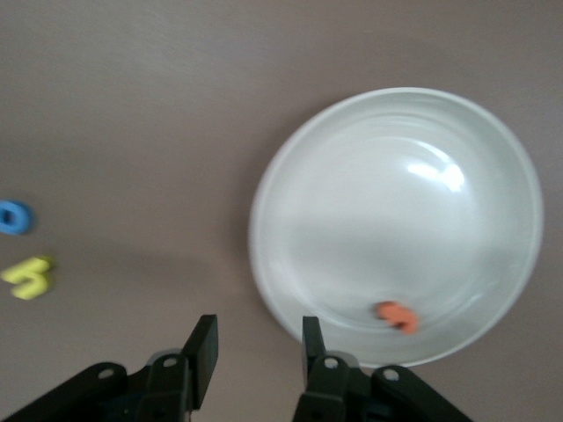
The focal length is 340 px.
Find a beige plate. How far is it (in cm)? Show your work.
Pixel: (333, 185)
Edge pixels: (266, 171), (527, 280)
Size in the image = sqrt((527 - 266)^2 + (280 - 171)^2) = 283 px
True size ≈ 20.0 cm
Distance from the camera = focal length * true size / size in the image = 340 * 20.0 / 283 = 24.0 cm
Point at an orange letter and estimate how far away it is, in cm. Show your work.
Pixel: (397, 316)
Edge pixels: (375, 304), (417, 326)
Size in the image = sqrt((417 - 375)^2 + (326 - 304)^2) = 47 px
True size ≈ 3.6 cm
Distance from the camera = focal length * true size / size in the image = 340 * 3.6 / 47 = 26.0 cm
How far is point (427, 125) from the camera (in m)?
0.231
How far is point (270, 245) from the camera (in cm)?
24.4
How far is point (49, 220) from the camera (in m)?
0.253
